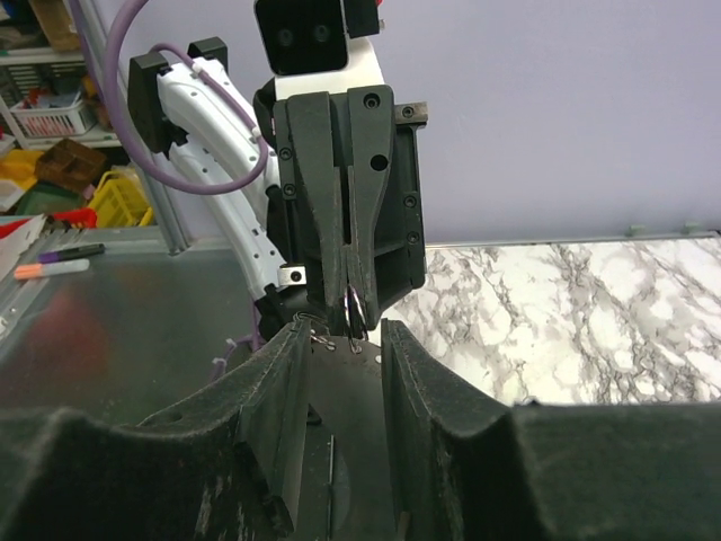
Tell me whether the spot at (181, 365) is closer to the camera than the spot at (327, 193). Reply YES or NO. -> NO.
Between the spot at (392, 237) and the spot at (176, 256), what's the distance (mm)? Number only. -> 675
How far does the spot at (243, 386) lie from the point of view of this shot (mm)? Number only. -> 88
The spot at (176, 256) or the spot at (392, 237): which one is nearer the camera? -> spot at (392, 237)
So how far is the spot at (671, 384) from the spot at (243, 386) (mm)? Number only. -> 627
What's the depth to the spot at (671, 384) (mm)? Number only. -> 547
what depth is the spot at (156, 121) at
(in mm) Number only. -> 442
